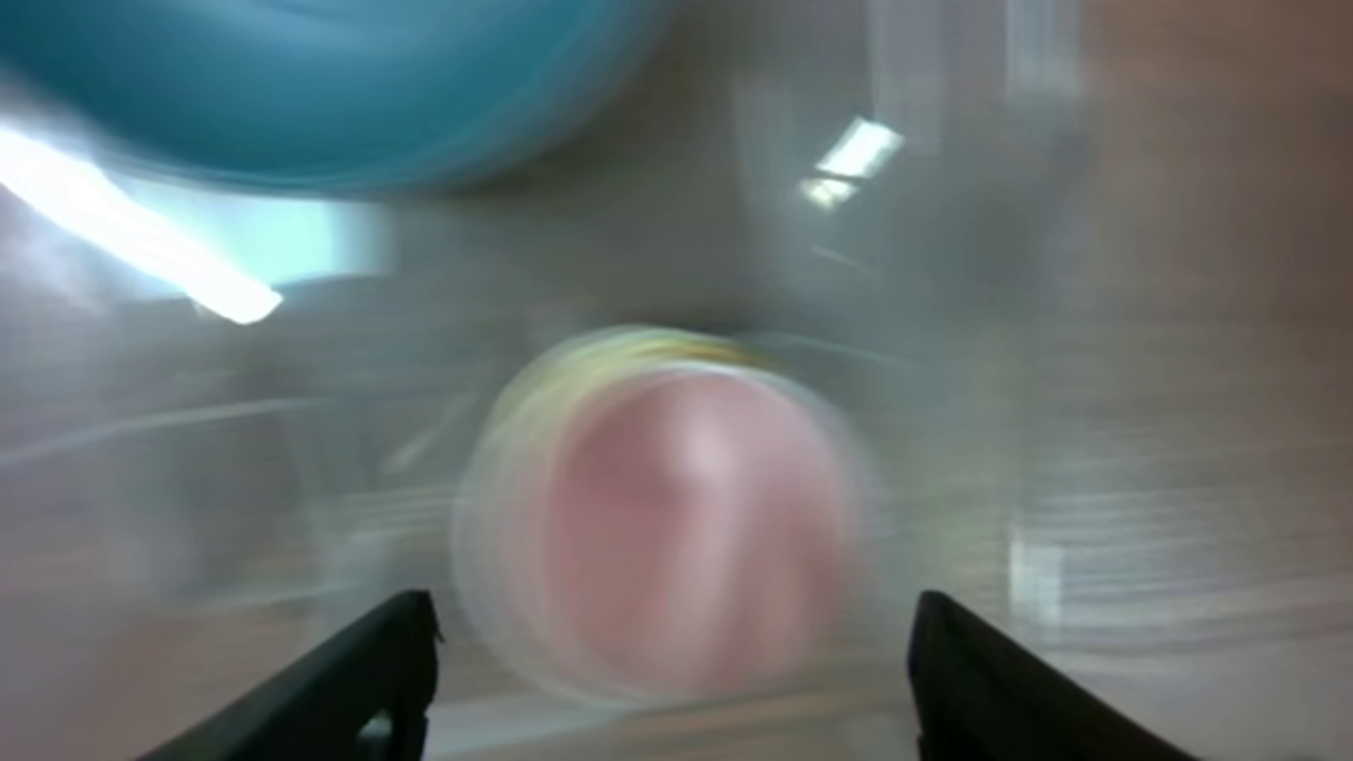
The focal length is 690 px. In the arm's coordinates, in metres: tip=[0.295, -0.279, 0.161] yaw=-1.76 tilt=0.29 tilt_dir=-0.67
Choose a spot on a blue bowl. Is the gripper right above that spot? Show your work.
Blue bowl: pixel (292, 96)
Spot straight below the gripper: (614, 380)
Error right in the picture ≈ -0.101 m
Error up in the picture ≈ 0.096 m
Picture right, in the arm's axes = (cos(yaw), sin(yaw)) = (cos(-1.76), sin(-1.76)) = (-0.188, -0.982)
Picture up, in the arm's axes = (-sin(yaw), cos(yaw)) = (0.982, -0.188)
Move = error right * picture right + error up * picture up = -0.101 * (-0.188, -0.982) + 0.096 * (0.982, -0.188) = (0.113, 0.081) m
New position = tip + move = (0.295, -0.279) + (0.113, 0.081) = (0.408, -0.198) m
Length of the move = sqrt(0.113^2 + 0.081^2) = 0.139 m
Lined up (within 0.02 m)? 0.139 >= 0.02, so no
